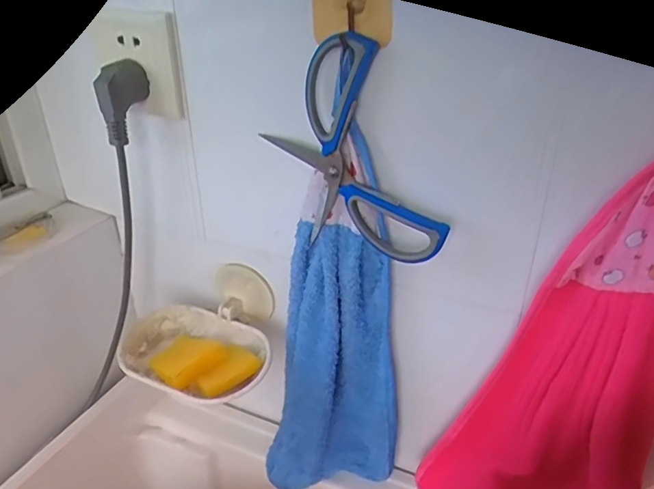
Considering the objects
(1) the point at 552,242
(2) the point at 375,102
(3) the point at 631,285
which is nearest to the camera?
(3) the point at 631,285

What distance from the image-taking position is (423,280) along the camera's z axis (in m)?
0.43

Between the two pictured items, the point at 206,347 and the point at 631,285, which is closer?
the point at 631,285

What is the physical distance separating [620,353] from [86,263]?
50.8 cm

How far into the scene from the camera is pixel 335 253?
1.441 ft

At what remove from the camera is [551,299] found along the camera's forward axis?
0.38 meters

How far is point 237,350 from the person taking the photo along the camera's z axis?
482 mm

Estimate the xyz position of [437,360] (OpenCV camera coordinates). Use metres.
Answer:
(0.102, 0.107, 0.488)

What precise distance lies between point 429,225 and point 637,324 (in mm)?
155

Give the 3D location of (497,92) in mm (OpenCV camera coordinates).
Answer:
(91, -81, 283)

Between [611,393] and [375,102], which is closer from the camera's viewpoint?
[611,393]

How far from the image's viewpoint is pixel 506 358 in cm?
42.4

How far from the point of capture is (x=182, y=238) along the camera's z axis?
546 millimetres

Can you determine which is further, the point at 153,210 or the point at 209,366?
the point at 153,210

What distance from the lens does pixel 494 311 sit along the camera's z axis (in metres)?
0.43

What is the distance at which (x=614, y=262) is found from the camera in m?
0.35

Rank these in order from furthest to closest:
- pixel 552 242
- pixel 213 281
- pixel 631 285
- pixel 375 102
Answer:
pixel 213 281 → pixel 552 242 → pixel 375 102 → pixel 631 285

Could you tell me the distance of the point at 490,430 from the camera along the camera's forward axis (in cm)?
45.0

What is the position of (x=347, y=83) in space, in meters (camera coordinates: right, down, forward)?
(0.015, -0.114, 0.375)

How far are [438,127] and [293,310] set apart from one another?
20.4 centimetres

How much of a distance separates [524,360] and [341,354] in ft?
0.53

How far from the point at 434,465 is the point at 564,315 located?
0.21 meters

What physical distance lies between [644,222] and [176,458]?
1.761ft
